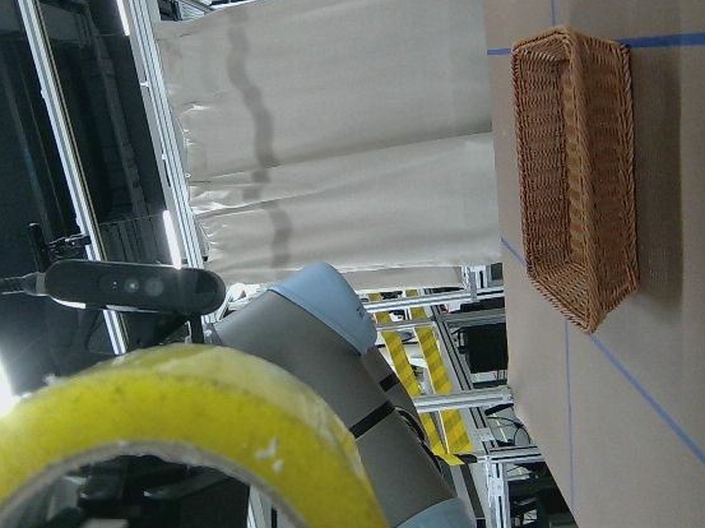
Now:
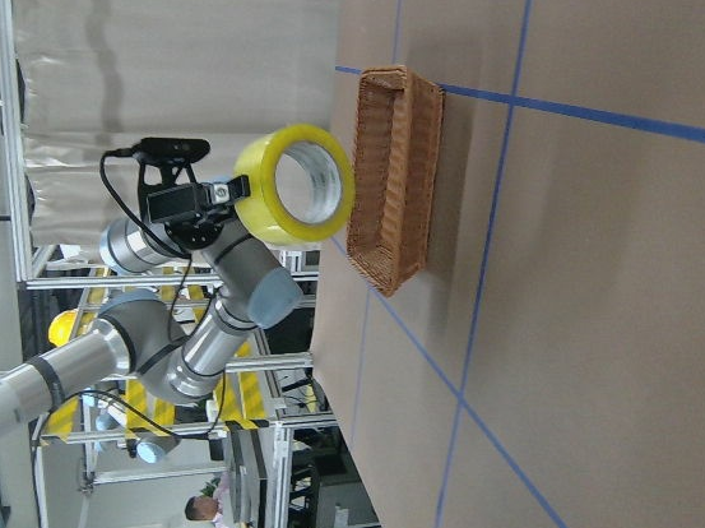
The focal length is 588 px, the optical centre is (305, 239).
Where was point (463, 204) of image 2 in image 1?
[682, 199]
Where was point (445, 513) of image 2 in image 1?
out of view
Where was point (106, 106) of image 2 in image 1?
[258, 143]
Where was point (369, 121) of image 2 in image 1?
[532, 107]
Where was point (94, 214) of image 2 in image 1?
[263, 252]
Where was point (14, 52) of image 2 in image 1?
[168, 106]
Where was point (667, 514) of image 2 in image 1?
out of view
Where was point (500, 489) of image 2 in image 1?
out of view
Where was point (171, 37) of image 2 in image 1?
[311, 60]
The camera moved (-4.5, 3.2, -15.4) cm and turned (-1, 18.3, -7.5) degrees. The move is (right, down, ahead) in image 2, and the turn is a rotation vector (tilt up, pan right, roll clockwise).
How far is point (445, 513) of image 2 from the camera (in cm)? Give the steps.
Same point in image 1: out of view, so can't triangulate
Depth ≈ 84.0 cm
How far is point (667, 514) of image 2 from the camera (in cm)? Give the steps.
Same point in image 1: out of view, so can't triangulate
Depth ≈ 46.2 cm
